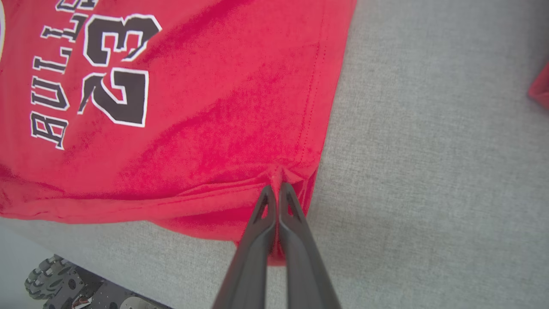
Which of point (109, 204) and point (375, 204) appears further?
point (109, 204)

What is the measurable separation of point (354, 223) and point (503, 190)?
0.290 feet

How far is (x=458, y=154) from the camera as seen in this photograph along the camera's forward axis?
0.123m

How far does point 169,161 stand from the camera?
0.159m

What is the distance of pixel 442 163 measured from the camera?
125 millimetres

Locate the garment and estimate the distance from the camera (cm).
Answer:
(193,107), 15.4 cm

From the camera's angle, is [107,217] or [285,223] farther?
[107,217]

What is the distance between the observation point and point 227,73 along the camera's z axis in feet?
0.495

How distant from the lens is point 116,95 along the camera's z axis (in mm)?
164

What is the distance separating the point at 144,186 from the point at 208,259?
0.245ft

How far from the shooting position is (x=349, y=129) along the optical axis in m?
0.134

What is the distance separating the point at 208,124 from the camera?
0.502 feet

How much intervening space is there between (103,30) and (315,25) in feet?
0.570

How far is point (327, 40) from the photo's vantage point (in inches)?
5.43

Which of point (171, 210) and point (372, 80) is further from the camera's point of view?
point (171, 210)

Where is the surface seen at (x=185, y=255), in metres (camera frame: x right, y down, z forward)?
(-0.069, 0.065, 0.161)

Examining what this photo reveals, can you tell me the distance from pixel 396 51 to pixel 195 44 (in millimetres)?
138

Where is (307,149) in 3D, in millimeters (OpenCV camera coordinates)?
(22, -14, 139)
